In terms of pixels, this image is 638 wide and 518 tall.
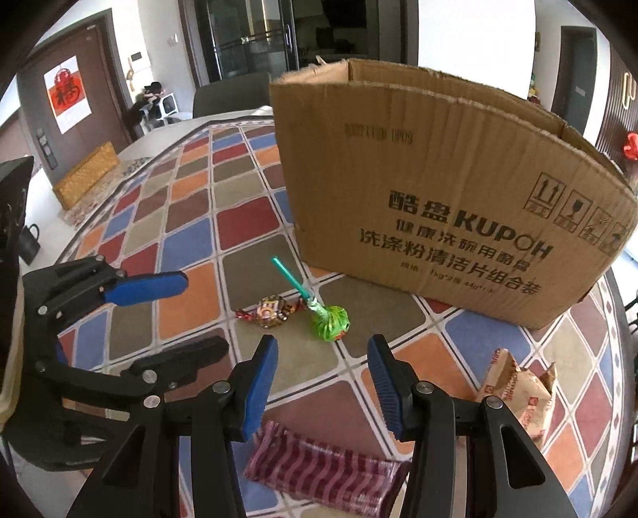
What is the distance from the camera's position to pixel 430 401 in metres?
0.067

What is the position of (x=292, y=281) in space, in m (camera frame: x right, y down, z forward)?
(-0.017, 0.004, 0.137)

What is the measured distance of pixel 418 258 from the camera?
150mm

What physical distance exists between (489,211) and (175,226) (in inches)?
12.63

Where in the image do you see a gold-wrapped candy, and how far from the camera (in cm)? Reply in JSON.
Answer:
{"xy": [271, 312], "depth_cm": 17.0}

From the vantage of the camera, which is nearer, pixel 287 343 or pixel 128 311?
pixel 287 343

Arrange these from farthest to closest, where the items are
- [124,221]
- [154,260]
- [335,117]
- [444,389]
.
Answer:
[124,221] → [154,260] → [444,389] → [335,117]

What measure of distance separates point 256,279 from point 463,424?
0.615 ft

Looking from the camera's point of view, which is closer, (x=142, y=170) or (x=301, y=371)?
(x=301, y=371)

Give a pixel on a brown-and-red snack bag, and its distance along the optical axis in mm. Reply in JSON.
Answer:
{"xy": [518, 391], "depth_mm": 95}

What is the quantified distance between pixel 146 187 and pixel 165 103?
179.2 centimetres

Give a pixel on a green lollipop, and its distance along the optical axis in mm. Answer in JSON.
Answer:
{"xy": [331, 322], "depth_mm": 156}

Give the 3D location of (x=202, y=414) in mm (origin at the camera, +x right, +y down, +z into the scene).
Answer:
(-36, 43, 60)

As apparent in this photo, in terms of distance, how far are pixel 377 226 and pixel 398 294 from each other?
70 mm

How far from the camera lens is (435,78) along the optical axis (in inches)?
5.86

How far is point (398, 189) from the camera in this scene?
11.6cm

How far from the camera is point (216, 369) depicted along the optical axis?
0.162 meters

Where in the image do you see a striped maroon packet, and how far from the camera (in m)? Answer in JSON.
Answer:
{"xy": [319, 466], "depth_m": 0.113}

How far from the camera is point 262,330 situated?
179mm

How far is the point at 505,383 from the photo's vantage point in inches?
4.25

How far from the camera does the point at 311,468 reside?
4.42 inches

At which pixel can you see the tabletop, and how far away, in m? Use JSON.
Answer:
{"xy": [191, 223], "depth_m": 0.269}

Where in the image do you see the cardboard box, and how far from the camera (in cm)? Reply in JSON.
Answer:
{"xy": [451, 191], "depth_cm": 10.3}
